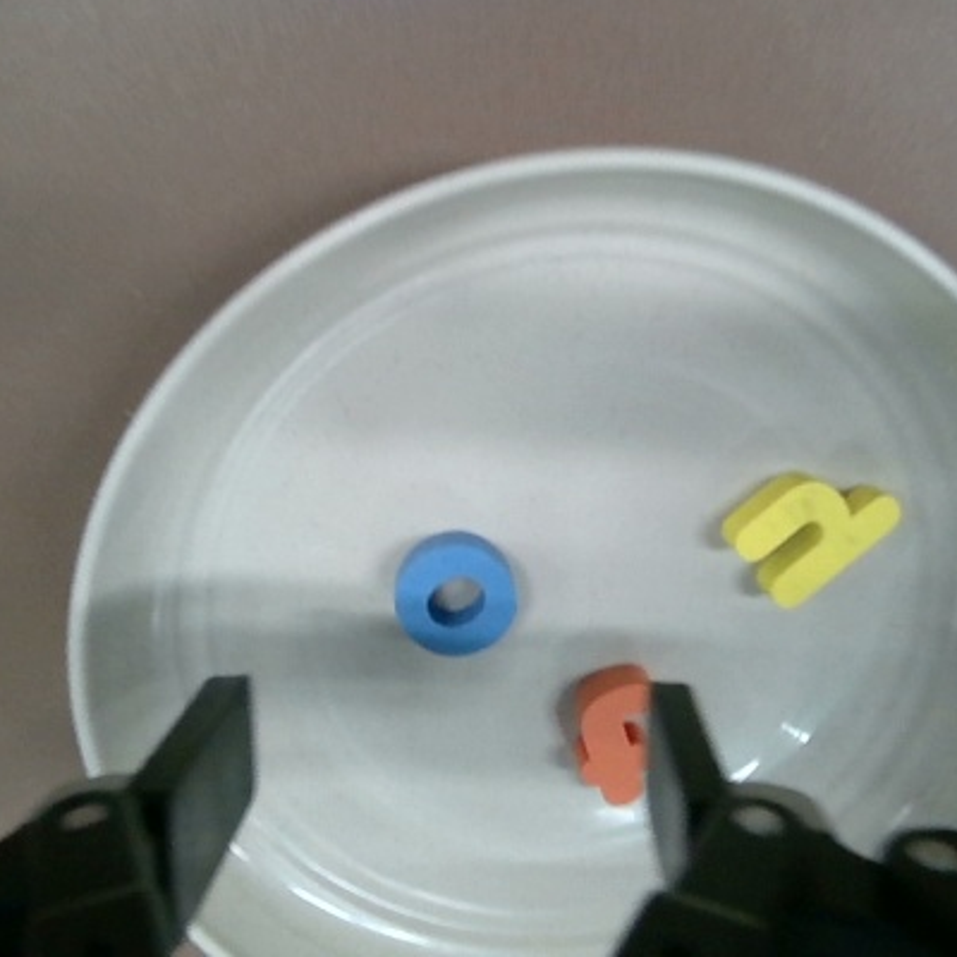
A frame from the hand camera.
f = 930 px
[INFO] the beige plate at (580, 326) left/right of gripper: right
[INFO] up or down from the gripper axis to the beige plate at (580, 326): up
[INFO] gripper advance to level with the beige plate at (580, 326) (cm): 2.7
